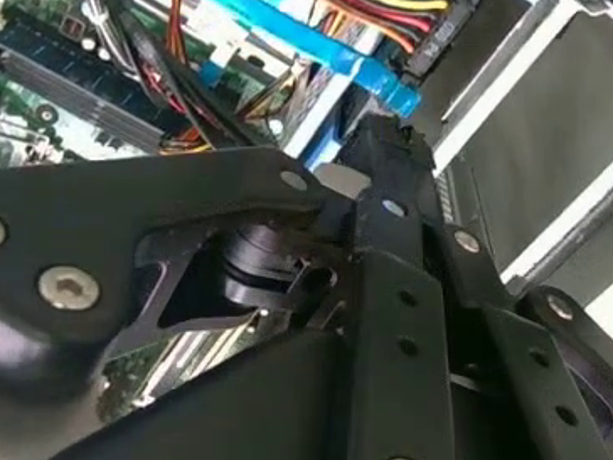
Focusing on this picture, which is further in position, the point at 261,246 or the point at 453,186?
the point at 453,186

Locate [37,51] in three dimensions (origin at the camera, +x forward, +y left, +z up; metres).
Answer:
(0.322, 0.128, 0.086)

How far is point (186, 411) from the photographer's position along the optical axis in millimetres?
69

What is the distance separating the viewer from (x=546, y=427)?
79 millimetres

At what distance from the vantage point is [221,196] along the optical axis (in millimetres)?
99

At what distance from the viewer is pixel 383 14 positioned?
0.591 ft

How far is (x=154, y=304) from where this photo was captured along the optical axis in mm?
98

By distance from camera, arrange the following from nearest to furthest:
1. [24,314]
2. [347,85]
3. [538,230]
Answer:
[24,314] → [347,85] → [538,230]

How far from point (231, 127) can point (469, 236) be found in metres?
0.177

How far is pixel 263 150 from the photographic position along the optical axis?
0.116m

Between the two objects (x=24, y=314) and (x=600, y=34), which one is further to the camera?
(x=600, y=34)

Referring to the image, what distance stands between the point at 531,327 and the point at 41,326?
6.8cm

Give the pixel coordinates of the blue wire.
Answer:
(282, 24)

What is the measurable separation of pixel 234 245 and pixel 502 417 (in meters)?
0.048

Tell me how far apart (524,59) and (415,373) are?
0.442 ft

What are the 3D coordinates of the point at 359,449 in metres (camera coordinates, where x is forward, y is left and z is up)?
(0.065, -0.005, -0.021)

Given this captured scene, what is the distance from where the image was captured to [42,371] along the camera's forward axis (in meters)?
0.068

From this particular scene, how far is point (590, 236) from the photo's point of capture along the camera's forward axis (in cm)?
19.5
